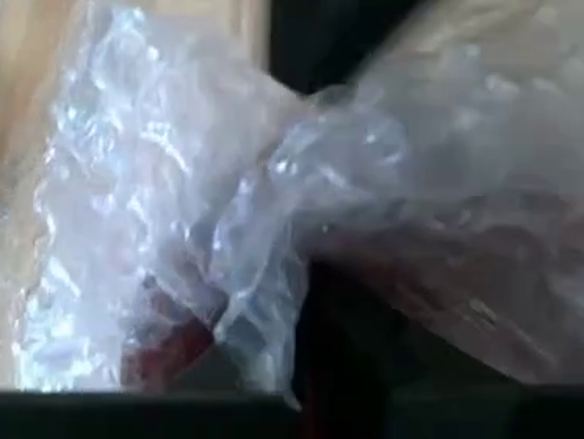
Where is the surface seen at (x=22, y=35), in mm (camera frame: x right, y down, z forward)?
(-122, -83, 218)

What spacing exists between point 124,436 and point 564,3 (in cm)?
18.7

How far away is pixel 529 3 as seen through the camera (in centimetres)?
17.0

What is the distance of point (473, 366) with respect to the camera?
65mm

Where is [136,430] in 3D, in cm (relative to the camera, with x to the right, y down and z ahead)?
(-1.0, 1.4, 3.4)

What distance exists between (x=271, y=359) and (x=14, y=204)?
185 millimetres

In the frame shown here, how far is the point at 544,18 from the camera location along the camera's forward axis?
6.65 inches

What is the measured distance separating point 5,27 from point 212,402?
24.8cm

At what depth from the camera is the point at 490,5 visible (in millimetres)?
172

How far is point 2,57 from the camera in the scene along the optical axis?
22.0 centimetres

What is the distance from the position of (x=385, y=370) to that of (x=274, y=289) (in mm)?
28

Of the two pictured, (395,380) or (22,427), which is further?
(395,380)

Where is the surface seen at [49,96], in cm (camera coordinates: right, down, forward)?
(-10.5, -5.3, 20.9)

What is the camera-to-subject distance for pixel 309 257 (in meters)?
0.102

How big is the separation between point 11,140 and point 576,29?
220 millimetres

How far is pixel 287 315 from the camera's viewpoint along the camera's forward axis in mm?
77

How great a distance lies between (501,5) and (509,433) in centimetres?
16.8

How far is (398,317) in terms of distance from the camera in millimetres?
78

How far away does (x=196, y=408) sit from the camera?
0.034 metres
